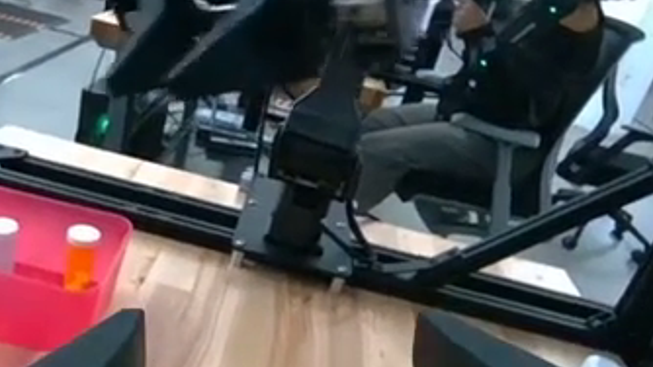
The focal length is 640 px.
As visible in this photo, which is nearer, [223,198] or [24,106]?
[223,198]

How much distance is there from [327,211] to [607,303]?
34.1 centimetres

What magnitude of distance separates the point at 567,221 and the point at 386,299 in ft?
0.624

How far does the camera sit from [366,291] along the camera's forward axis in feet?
2.196

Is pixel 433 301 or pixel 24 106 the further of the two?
pixel 24 106

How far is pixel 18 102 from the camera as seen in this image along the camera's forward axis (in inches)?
125.95

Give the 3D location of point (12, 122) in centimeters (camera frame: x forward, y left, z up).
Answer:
(294.8, 153.8, 30.8)

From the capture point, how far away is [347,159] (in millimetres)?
624

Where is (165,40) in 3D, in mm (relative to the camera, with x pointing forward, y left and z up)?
(325, 84, 74)

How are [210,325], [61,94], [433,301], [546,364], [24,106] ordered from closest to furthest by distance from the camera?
[546,364] → [210,325] → [433,301] → [24,106] → [61,94]

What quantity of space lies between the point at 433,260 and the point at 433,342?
593 mm

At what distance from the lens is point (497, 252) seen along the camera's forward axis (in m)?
0.664

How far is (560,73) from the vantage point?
161.1cm

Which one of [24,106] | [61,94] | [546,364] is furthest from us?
[61,94]

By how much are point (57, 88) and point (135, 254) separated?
3.299 m

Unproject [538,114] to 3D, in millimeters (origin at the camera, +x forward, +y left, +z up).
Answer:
(1664, -513, 167)

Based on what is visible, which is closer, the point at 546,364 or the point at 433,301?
the point at 546,364

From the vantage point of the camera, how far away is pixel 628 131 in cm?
343.4

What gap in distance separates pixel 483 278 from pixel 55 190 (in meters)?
0.481

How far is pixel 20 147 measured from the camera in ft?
2.437

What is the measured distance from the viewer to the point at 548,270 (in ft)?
2.720

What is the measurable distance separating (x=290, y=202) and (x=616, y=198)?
309 millimetres

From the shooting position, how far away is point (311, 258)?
65.6cm
